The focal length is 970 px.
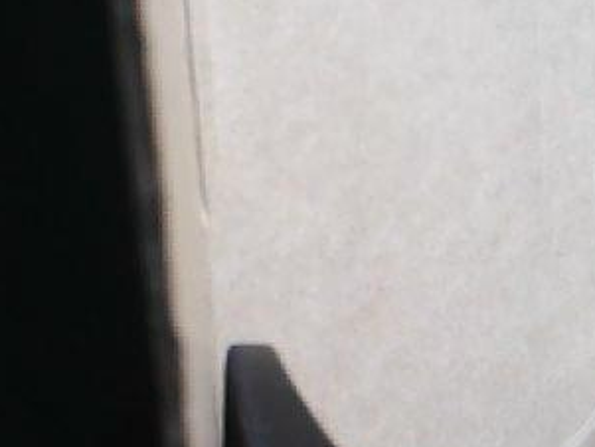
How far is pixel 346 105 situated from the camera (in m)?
0.200

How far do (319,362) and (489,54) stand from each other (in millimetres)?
95

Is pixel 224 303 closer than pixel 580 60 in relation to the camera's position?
Yes

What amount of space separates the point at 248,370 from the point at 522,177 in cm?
17.2

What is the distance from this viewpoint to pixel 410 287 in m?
0.225

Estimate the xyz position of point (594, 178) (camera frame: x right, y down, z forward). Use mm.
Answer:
(88, -14, 303)

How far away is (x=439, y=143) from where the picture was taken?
0.757ft

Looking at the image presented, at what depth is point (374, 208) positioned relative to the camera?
0.692 feet

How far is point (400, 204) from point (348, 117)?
0.028m

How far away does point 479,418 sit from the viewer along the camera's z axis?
256mm

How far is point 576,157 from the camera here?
0.293 meters

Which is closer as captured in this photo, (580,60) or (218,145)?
(218,145)

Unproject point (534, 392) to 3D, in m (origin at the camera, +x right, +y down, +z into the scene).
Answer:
(0.064, 0.046, 0.281)

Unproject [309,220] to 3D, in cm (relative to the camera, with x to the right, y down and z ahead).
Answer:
(0.2, -0.1, 19.3)

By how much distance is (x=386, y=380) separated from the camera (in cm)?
22.0

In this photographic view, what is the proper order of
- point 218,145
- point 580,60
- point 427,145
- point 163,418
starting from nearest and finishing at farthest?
point 163,418
point 218,145
point 427,145
point 580,60

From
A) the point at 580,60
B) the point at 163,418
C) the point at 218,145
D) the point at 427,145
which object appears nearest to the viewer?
the point at 163,418

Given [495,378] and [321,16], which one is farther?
[495,378]

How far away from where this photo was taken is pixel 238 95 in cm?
17.4

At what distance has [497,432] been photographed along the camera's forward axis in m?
0.265

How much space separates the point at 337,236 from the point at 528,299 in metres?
0.093

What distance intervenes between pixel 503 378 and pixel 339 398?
74mm
